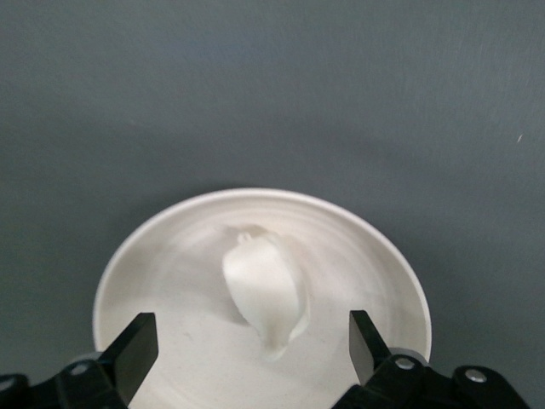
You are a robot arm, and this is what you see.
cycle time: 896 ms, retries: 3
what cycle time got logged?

The logged cycle time was 896 ms.

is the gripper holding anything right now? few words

No, it's empty

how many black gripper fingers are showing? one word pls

Two

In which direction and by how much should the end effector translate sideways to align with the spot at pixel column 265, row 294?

0.004 metres to the right to line up with the spot at pixel column 265, row 294.

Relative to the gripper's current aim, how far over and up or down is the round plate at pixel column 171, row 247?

I'd say 0.050 metres to the left and 0.037 metres up.

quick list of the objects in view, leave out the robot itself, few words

White round dish, pale clove-shaped piece

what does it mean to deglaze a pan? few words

Loosening browned bits with liquid

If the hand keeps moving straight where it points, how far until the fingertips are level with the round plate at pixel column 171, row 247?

0.030 metres along the approach axis.

